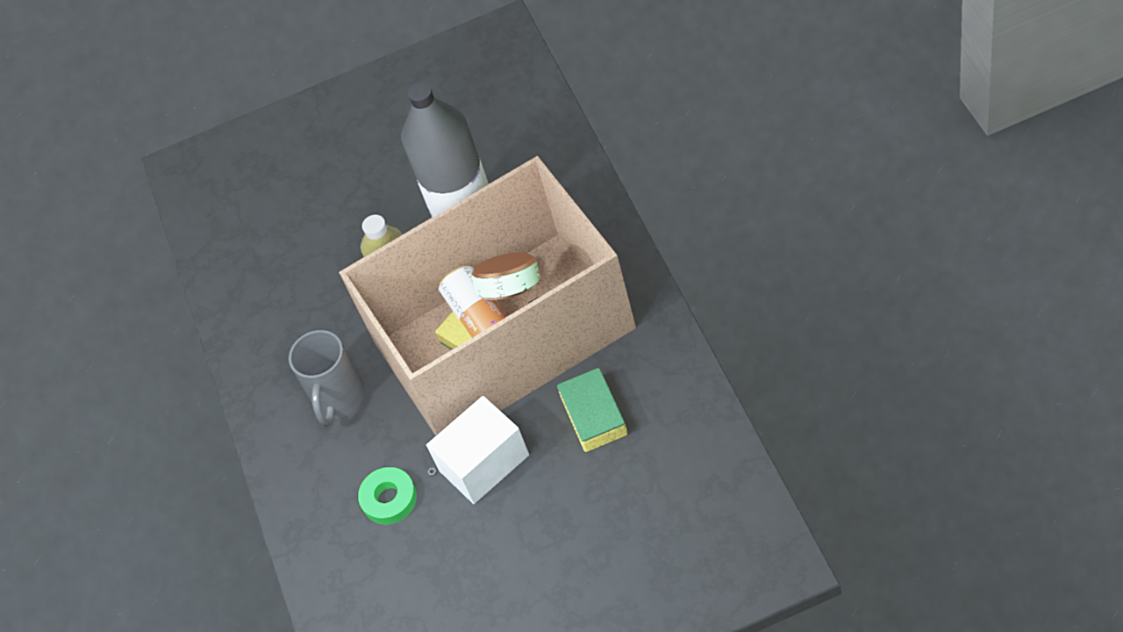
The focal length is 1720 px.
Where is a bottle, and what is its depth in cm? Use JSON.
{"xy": [440, 150], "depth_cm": 220.1}
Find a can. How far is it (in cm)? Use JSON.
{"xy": [505, 276], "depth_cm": 217.7}
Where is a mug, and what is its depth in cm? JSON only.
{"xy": [329, 386], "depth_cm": 222.9}
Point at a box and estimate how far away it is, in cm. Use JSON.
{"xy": [478, 449], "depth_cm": 214.5}
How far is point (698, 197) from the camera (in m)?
3.229
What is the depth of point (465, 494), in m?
2.187
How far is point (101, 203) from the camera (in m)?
3.484
